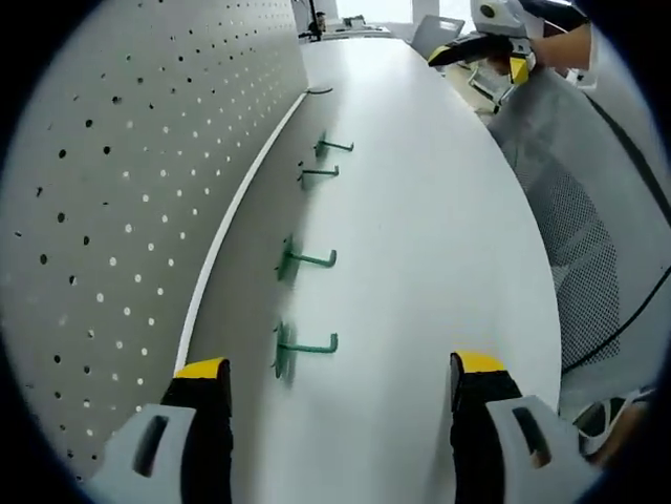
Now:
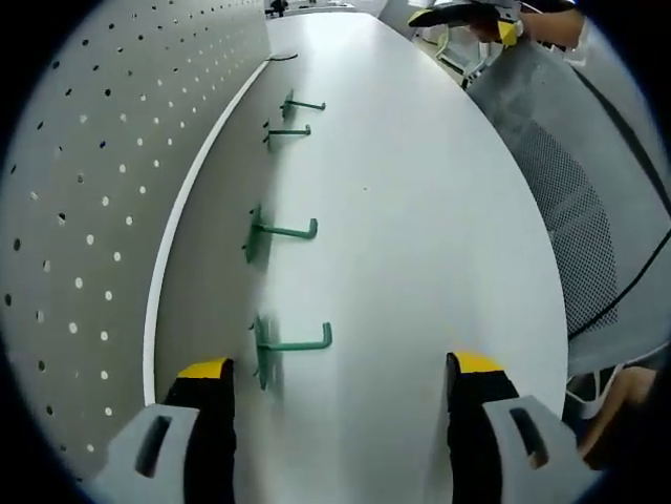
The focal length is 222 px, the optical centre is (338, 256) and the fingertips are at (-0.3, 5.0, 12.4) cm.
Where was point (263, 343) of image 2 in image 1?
[282, 343]
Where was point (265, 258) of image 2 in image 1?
[293, 279]
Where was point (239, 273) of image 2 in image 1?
[271, 287]
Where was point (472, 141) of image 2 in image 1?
[485, 178]
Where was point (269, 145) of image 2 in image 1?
[303, 183]
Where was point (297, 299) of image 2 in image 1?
[314, 313]
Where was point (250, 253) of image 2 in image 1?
[281, 273]
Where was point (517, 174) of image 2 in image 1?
[526, 210]
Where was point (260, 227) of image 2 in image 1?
[290, 254]
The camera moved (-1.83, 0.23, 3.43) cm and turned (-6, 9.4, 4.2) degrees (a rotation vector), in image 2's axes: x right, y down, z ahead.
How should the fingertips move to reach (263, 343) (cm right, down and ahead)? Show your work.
Match in image 1: (282, 343)
Lens distortion: small
Without the rotation = (282, 343) rotated by (6, -9.4, -4.2) degrees = (250, 326)
Shift in y = 326 − 343 = -17 px
Pixels from centre = 326 − 256 = 70 px
Depth = (focal length × move down − pixels from centre × move ahead) / shift = (222 × 0.23 − 70 × 3.43) / (-17) = (51.06 − 240.1) / (-17) = -189.04 / (-17) = 11.1 cm
Right of the camera ≈ -4.2 cm
Down from the camera ≈ 4.8 cm
From the fingertips = (right, down, depth) − fingertips = (-4.2, 4.8, 11.1) − (-0.3, 5.0, 12.4) = (-3.9, -0.2, -1.3) cm
Would closing now pinch that exact spot? maybe
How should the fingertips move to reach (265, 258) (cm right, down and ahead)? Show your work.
Match in image 1: (293, 279)
Lens distortion: too large to triangulate
Depth by eye ≈ 14.1 cm
Right of the camera ≈ -4.8 cm
Down from the camera ≈ 0.2 cm
From the fingertips = (right, down, depth) − fingertips = (-4.8, 0.2, 14.1) − (-0.3, 5.0, 12.4) = (-4.5, -4.8, 1.7) cm
Would closing now pinch that exact spot? no
